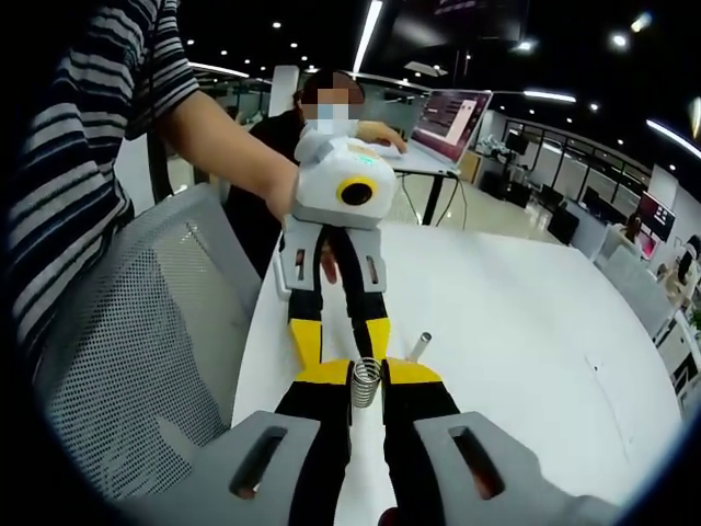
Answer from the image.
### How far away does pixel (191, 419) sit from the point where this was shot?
The depth is 13.9 centimetres.

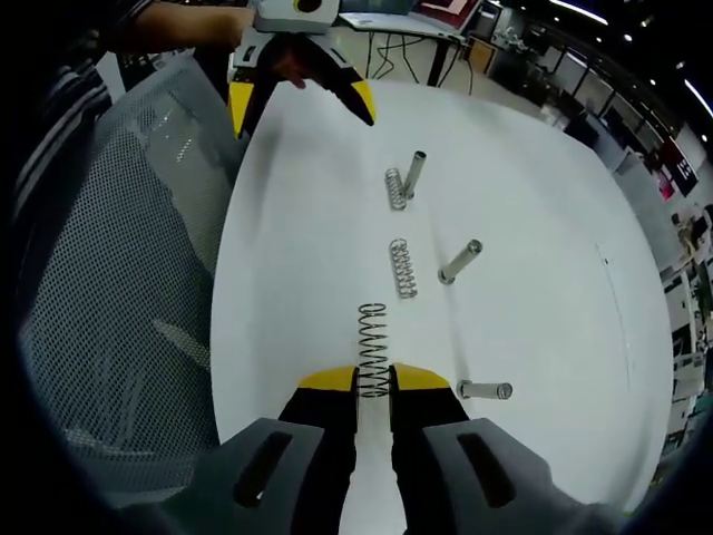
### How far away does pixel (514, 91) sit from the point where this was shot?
The depth is 299.7 centimetres.

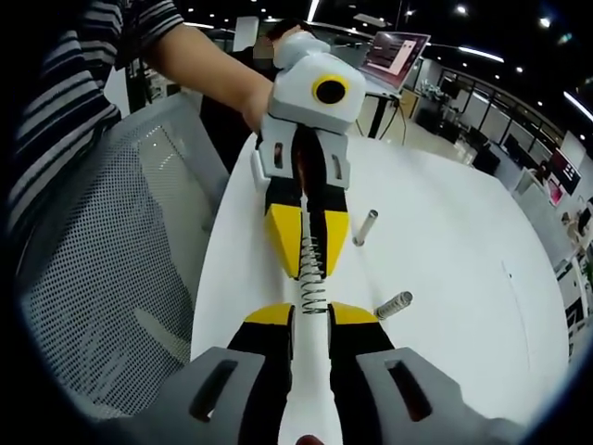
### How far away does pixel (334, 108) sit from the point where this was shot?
The depth is 14.0 centimetres.

